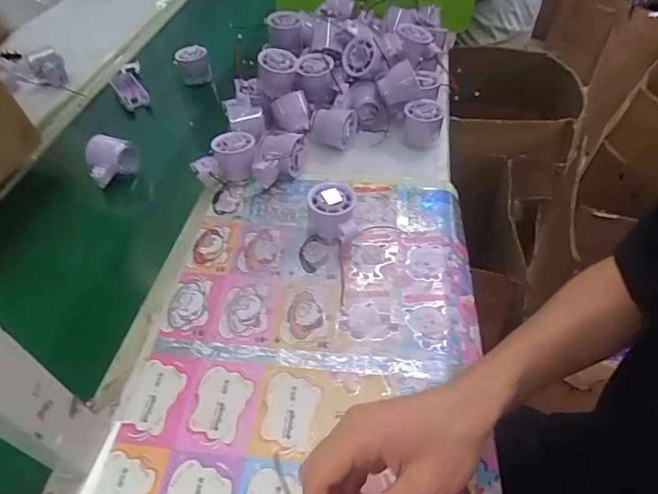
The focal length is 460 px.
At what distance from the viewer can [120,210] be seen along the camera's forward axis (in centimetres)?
89.9

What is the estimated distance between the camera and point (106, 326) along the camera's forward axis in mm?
959

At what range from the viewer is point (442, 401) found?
0.926 ft

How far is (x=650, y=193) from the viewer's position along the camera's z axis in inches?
45.25

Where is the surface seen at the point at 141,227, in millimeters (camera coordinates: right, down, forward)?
(-385, -40, 933)

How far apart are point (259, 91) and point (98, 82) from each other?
17.50 inches

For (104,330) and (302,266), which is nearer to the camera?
(302,266)

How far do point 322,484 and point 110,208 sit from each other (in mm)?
790

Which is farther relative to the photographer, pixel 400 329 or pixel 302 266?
pixel 302 266

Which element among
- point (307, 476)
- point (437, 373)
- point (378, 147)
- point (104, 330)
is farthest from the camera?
point (104, 330)

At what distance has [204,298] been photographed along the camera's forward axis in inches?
20.12

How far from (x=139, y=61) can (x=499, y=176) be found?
780 mm

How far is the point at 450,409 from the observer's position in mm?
278

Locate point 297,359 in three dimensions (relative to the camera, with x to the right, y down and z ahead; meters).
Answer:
(-0.032, 0.114, 0.459)

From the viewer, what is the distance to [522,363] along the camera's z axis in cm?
31.1

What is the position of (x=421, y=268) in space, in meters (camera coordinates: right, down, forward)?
(0.107, 0.026, 0.538)

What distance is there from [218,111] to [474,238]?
55.8 centimetres

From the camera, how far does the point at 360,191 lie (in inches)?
24.76

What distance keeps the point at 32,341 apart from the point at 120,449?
622 millimetres

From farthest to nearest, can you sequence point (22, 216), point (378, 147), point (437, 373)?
1. point (22, 216)
2. point (378, 147)
3. point (437, 373)

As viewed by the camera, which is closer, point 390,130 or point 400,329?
point 400,329

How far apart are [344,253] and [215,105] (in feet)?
1.629

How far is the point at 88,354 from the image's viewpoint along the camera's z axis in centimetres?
93.9
